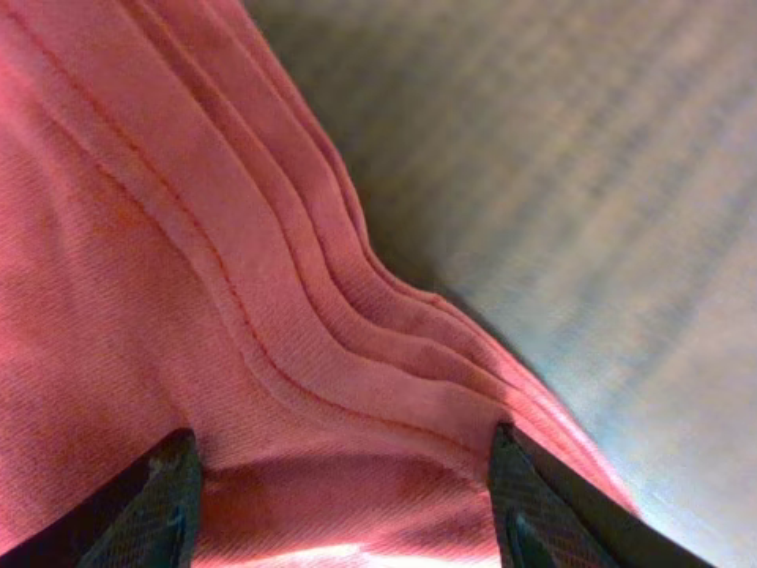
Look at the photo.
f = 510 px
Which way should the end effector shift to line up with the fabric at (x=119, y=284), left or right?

Left

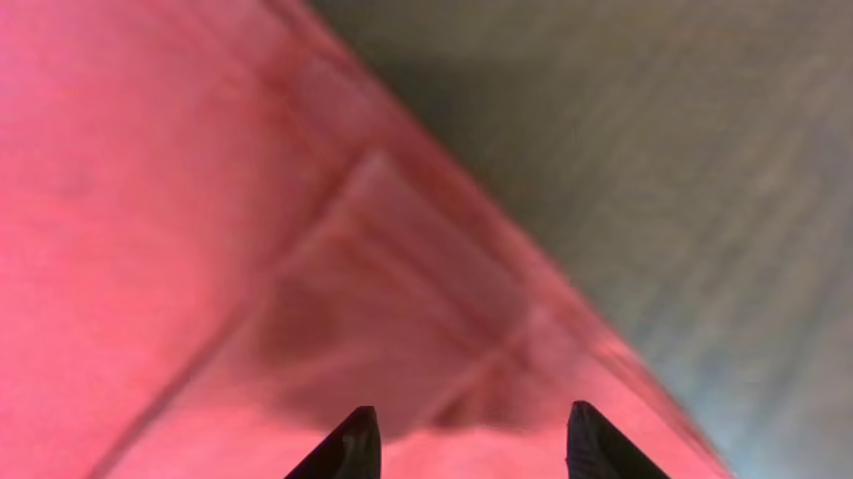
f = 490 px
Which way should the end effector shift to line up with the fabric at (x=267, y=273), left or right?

Left

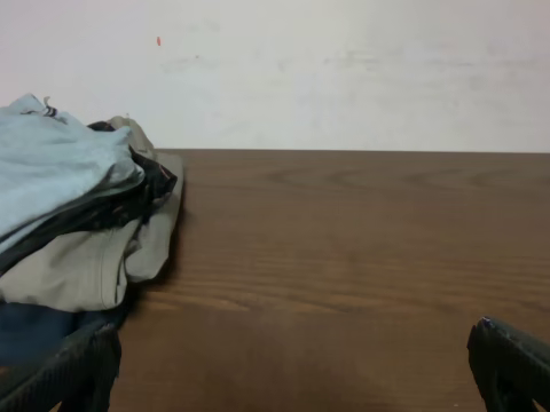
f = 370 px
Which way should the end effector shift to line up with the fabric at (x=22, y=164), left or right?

Left

